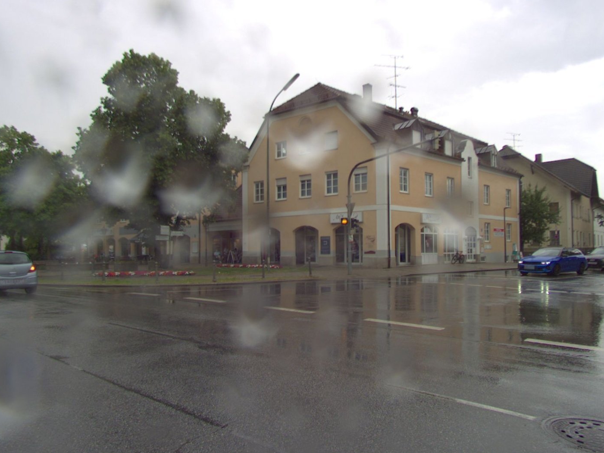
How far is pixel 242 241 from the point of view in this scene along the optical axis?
3903 centimetres

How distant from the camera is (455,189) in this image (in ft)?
110

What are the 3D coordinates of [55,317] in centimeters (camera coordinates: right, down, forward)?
(-540, 192, 926)

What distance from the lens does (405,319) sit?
28763mm

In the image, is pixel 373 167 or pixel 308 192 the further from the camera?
pixel 308 192

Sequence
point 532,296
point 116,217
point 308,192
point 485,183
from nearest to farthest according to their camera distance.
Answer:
point 532,296
point 116,217
point 308,192
point 485,183

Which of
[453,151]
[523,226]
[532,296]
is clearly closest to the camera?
[532,296]

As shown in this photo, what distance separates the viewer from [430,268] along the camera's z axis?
96.7 feet

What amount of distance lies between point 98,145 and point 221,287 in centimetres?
1301

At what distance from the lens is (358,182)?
29240mm

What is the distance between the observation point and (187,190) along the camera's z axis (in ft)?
82.8

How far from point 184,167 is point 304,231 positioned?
11.2 m

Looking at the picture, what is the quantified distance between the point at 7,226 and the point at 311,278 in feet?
94.7

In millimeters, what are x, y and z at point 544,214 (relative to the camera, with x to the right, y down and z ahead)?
(22733, -1139, 40973)

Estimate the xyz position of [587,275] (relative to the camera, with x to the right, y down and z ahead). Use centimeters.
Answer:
(1724, 287, 2634)

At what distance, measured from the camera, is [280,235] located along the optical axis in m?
32.5

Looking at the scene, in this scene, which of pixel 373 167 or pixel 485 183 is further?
pixel 485 183

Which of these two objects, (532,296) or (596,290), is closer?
(532,296)

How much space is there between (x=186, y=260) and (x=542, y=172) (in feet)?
143

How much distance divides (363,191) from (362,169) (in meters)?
1.42

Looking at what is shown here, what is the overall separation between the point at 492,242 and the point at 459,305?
741 cm

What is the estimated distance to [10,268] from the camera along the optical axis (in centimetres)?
1283

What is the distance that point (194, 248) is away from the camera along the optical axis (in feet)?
126
